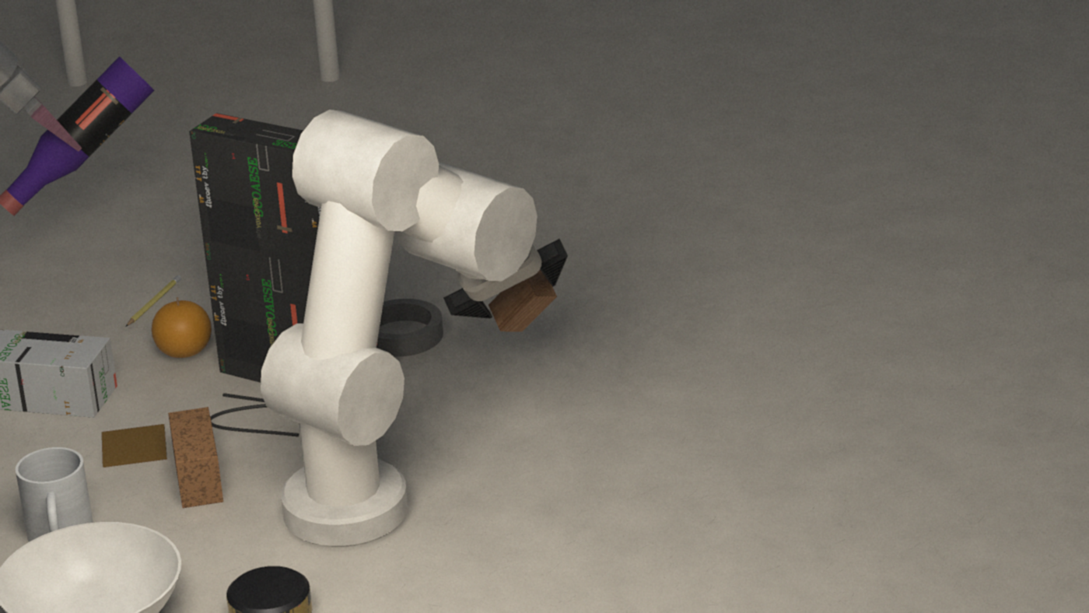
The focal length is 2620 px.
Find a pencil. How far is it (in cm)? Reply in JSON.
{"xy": [154, 299], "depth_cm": 327.7}
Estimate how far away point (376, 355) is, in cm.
271.4
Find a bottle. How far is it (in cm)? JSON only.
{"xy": [84, 129], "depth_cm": 319.9}
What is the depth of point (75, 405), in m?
3.041
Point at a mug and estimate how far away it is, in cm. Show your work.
Position in the image: (53, 491)
Opposite edges: (20, 497), (86, 486)
Apparent size = √((86 − 20)² + (497 − 486)²) = 67 px
Actual size ≈ 7.0 cm
Depth = focal length × actual size ÷ apparent size = 2620 × 7.0 ÷ 67 = 273.7 cm
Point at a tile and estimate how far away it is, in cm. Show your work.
Position in the image: (134, 446)
Opposite edges: (102, 449), (165, 441)
Apparent size = √((165 − 102)² + (449 − 441)²) = 64 px
Actual size ≈ 7.2 cm
Depth = focal length × actual size ÷ apparent size = 2620 × 7.2 ÷ 64 = 294.8 cm
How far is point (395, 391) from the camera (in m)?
2.756
